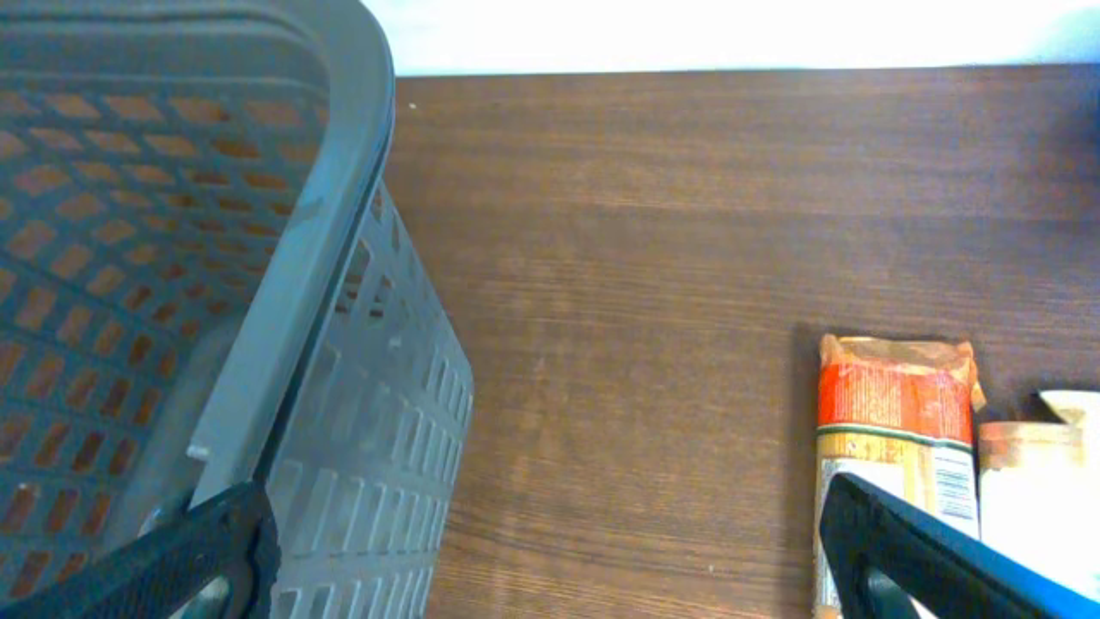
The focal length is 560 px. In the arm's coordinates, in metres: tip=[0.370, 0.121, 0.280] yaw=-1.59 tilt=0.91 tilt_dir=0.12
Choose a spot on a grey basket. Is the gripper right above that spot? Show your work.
Grey basket: at (234, 121)
Going straight down, the gripper lands at: (627, 556)
Offset right in the picture ≈ -0.154 m
Offset up in the picture ≈ 0.169 m
Picture right, in the arm's axes = (cos(yaw), sin(yaw)) = (cos(-1.59), sin(-1.59)) = (-0.019, -1.000)
Picture up, in the arm's axes = (-sin(yaw), cos(yaw)) = (1.000, -0.019)
Move = offset right * picture right + offset up * picture up = -0.154 * (-0.019, -1.000) + 0.169 * (1.000, -0.019) = (0.172, 0.151) m
New position = tip + move = (0.370, 0.121) + (0.172, 0.151) = (0.542, 0.272) m
Distance to move = sqrt(0.172^2 + 0.151^2) = 0.229 m
Lined up (within 0.02 m)? 0.229 >= 0.02, so no
